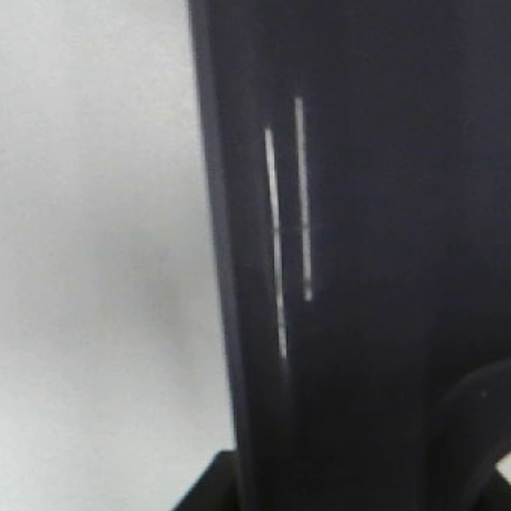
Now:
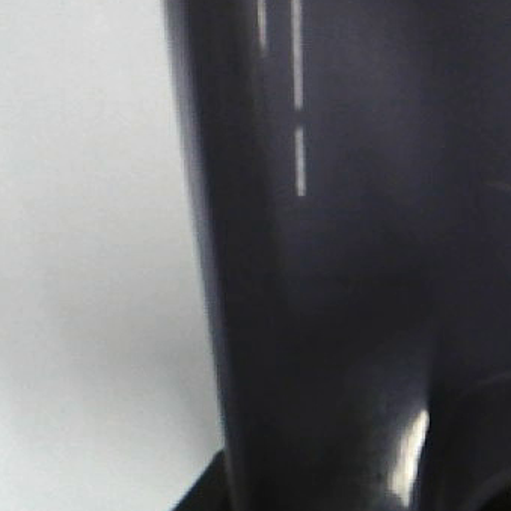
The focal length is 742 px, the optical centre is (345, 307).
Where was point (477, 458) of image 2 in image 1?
on the gripper
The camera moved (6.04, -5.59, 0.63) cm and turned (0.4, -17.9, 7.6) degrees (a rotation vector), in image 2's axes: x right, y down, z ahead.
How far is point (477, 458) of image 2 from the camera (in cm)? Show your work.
Match in image 1: it moves with the camera, so can't triangulate
Depth ≈ 11.2 cm
